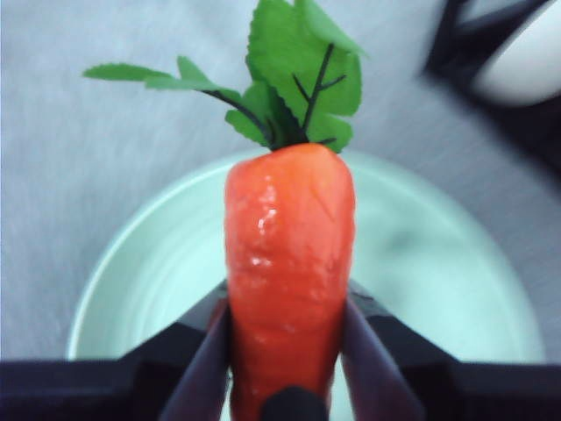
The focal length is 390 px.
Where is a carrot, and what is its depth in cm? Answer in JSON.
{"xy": [289, 225], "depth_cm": 9.5}
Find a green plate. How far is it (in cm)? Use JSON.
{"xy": [427, 262], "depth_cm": 22.1}
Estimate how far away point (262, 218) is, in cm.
9.7
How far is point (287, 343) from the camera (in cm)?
9.9
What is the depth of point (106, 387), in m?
0.063
